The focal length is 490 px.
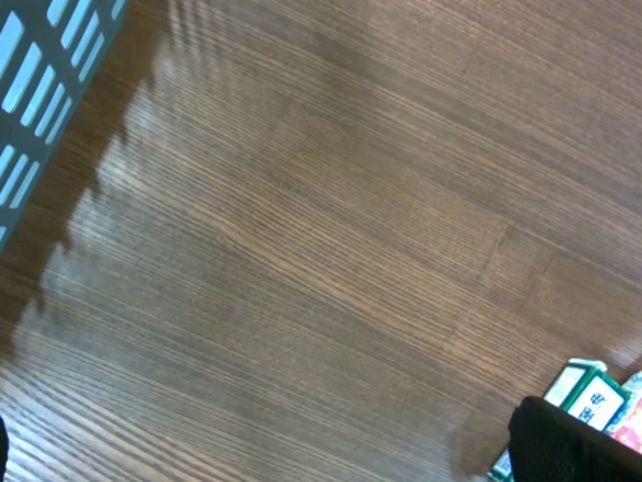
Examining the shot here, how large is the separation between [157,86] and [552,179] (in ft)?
0.872

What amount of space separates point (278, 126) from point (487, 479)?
0.267 meters

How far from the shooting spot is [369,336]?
318mm

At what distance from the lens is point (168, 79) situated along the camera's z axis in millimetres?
298

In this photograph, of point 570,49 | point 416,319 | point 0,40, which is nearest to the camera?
point 0,40

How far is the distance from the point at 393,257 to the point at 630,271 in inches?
6.59

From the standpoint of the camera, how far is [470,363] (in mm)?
332

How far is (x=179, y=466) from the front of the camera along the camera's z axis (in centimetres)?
28.9

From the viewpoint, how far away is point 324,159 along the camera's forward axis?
0.317m

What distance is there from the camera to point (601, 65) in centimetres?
36.1

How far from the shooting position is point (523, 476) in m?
0.091

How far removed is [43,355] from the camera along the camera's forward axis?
27.5 centimetres

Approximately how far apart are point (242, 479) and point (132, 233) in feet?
0.550

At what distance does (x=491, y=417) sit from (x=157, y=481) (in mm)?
218

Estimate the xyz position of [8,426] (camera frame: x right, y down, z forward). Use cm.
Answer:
(-18.7, 11.2, 26.9)

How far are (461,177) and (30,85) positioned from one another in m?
0.257

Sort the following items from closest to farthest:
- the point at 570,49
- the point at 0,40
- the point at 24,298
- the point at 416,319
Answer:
the point at 0,40 < the point at 24,298 < the point at 416,319 < the point at 570,49

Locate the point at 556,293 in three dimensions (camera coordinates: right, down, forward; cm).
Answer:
(15.6, 3.6, 34.6)

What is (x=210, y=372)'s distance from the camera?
29.6 cm

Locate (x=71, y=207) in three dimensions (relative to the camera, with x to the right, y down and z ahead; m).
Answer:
(-0.151, -0.020, 0.282)

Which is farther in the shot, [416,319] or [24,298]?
[416,319]

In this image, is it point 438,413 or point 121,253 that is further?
point 438,413
